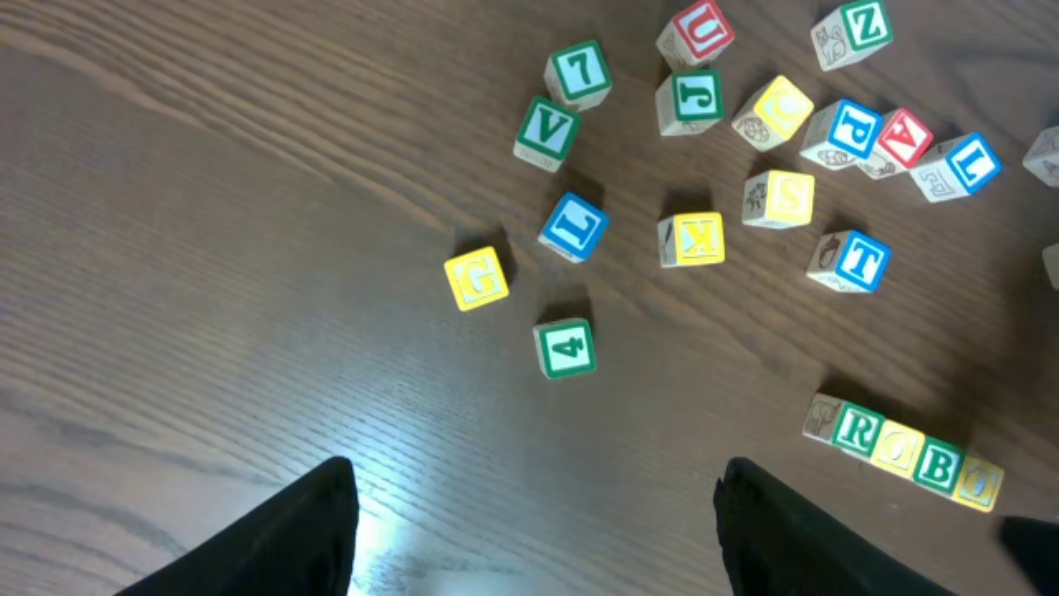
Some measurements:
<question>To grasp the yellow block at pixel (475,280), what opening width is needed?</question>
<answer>3.0 cm.</answer>
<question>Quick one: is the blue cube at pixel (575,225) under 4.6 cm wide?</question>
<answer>Yes.</answer>
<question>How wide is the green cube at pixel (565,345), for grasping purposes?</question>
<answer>3.2 cm.</answer>
